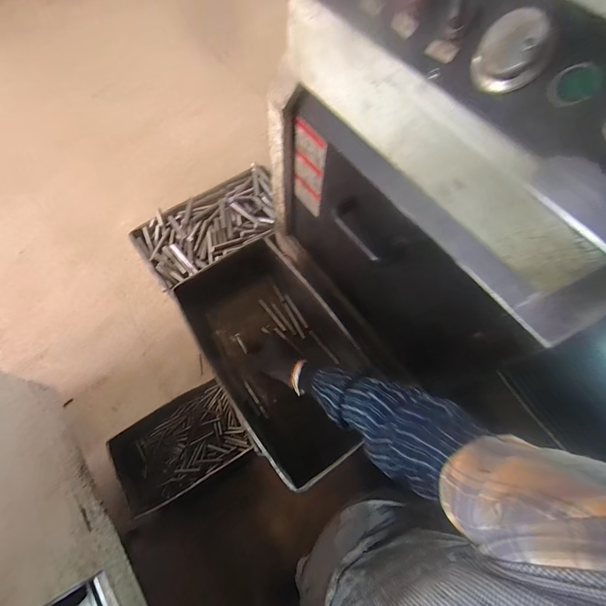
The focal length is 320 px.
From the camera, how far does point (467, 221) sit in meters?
0.354

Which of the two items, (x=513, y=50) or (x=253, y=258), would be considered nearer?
(x=513, y=50)

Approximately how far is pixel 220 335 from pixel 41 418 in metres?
0.379

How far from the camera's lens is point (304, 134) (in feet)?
1.834

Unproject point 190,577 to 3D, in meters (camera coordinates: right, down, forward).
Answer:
(-0.421, 1.021, 1.137)

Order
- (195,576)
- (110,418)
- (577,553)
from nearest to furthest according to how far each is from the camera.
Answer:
(577,553)
(195,576)
(110,418)

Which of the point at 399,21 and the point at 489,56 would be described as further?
the point at 399,21

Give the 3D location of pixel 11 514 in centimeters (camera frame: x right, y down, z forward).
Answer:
(-41.8, 30.3, 43.3)

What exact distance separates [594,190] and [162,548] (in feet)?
5.082

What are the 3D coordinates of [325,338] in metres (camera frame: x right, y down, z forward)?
(0.053, 0.089, 0.784)

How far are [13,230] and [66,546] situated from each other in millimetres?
2205

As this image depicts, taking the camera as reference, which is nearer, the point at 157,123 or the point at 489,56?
the point at 489,56

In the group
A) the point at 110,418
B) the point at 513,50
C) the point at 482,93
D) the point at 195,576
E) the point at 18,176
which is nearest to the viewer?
the point at 513,50

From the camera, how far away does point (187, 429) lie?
4.287 feet

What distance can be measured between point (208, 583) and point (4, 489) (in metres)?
1.038

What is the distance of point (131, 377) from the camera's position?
1495 mm

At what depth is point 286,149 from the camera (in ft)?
1.968

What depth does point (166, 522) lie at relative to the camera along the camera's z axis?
1.180m

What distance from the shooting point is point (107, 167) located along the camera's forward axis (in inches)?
88.22

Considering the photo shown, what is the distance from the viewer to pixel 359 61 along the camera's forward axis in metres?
0.362

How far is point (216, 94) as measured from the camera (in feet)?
7.545

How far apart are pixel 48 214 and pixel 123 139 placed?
76.2 centimetres

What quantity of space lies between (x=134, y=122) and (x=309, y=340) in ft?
7.928
